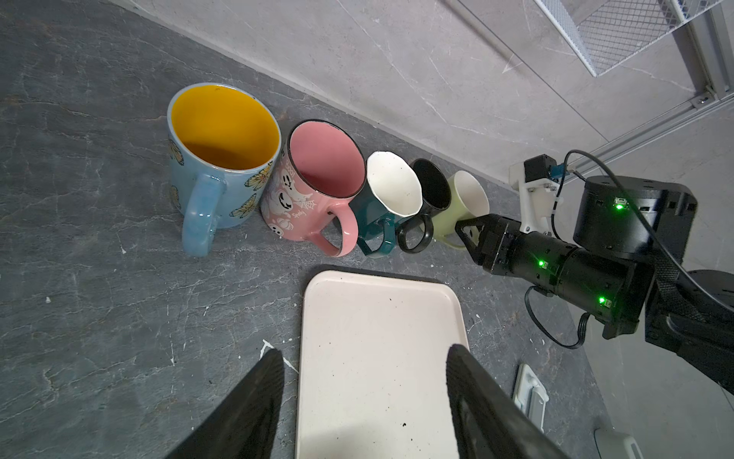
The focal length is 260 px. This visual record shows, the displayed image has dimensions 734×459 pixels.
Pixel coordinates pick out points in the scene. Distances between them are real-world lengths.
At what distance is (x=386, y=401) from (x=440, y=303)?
0.551ft

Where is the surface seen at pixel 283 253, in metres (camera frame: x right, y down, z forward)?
(-0.102, 0.040, 0.315)

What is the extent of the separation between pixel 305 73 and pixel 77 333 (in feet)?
1.401

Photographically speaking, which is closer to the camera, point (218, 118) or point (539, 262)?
point (218, 118)

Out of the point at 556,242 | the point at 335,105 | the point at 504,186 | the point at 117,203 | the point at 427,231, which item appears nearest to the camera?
the point at 117,203

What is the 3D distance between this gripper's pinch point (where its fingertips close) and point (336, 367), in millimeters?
229

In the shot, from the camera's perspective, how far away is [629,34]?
0.342 meters

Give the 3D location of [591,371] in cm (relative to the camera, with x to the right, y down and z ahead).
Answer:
(52.8, 33.8, 60.3)

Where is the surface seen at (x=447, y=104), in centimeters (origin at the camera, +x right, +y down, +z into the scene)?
(16.6, -21.9, 53.4)

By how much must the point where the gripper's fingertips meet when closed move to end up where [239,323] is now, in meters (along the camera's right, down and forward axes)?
(-0.129, 0.050, 0.167)

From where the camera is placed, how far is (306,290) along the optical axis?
297 millimetres

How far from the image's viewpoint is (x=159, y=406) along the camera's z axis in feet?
0.686

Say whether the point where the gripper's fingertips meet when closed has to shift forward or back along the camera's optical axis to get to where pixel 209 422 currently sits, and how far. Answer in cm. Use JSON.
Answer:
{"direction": "back", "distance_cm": 3.0}

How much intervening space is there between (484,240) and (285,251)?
0.837 feet

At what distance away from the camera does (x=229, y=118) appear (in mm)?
247

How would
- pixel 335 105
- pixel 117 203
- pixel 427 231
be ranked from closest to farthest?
pixel 117 203
pixel 427 231
pixel 335 105

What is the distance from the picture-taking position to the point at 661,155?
61.8 cm

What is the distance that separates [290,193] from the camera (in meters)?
0.249

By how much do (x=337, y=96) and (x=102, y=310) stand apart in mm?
437

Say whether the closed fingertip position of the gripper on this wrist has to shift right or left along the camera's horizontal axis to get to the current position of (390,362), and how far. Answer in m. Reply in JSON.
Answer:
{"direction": "right", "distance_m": 0.031}

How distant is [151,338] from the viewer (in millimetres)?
223

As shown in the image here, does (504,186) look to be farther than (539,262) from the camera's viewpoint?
Yes

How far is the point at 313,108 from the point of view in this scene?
442 millimetres

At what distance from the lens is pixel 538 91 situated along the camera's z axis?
0.523 meters

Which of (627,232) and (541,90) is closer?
(627,232)

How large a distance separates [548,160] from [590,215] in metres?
0.112

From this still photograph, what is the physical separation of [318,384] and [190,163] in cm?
23.6
